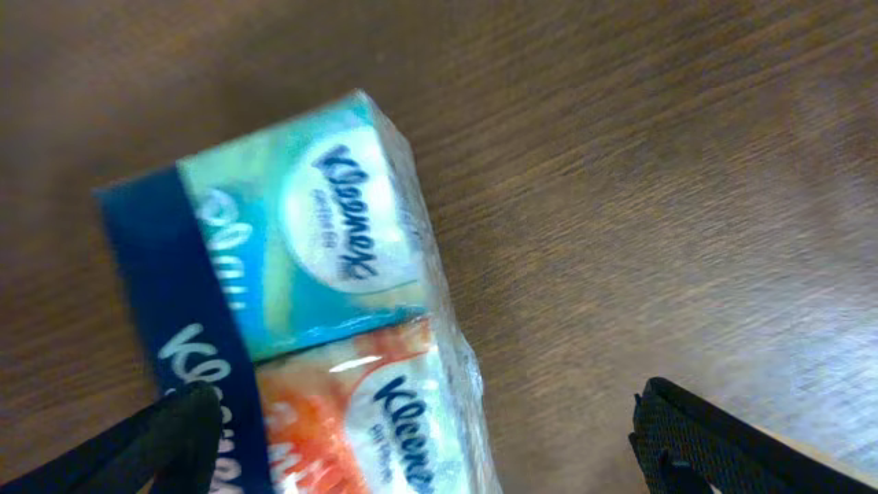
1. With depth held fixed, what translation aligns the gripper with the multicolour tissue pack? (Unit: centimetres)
Left: 3.6 cm, up: 3.0 cm.
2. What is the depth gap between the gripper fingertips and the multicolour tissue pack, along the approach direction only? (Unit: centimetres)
1.9 cm.
